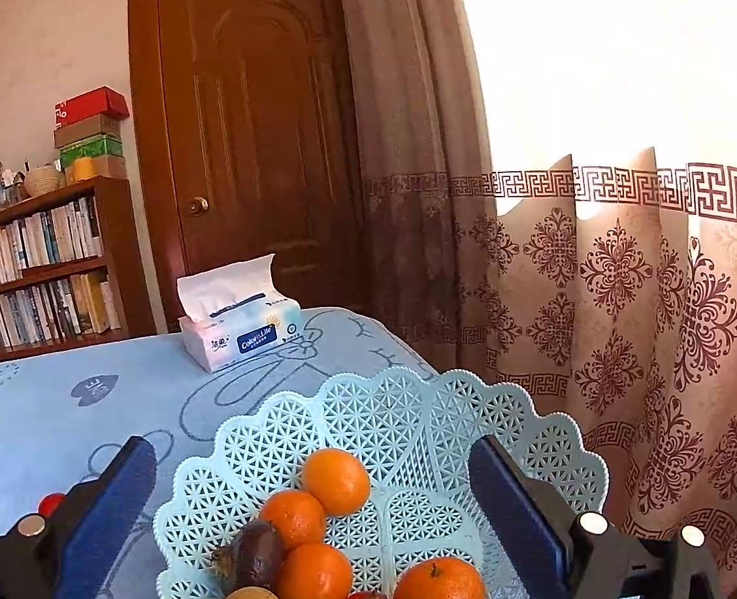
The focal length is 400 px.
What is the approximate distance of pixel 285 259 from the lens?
55.44 inches

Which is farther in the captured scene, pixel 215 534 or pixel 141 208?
pixel 141 208

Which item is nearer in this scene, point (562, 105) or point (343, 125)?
point (562, 105)

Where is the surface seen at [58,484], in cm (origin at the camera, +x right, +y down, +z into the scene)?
(-23.6, 14.2, 21.7)

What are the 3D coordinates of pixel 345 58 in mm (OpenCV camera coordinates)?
(-51, -890, 1292)

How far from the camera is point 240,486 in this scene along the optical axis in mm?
205

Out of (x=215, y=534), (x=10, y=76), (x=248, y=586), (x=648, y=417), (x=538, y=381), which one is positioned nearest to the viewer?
(x=248, y=586)

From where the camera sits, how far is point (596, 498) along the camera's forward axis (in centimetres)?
14.4

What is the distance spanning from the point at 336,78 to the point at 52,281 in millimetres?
1254

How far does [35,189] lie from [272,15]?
1.05 meters

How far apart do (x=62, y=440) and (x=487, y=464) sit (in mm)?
365

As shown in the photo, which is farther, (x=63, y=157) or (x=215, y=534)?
(x=63, y=157)

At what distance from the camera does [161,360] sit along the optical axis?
435mm

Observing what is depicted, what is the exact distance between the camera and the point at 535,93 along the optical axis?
632mm

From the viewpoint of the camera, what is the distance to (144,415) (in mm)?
320

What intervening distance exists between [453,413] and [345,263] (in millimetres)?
1225

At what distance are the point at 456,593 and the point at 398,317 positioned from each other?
990mm

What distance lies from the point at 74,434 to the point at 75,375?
0.519 ft

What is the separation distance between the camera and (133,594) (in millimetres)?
143

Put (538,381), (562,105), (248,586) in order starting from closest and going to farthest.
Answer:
(248,586) < (562,105) < (538,381)

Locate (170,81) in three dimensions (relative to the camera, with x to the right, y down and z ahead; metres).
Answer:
(-0.681, -0.818, 1.180)

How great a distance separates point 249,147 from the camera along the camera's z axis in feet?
4.27

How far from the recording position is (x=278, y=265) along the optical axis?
140.7 cm
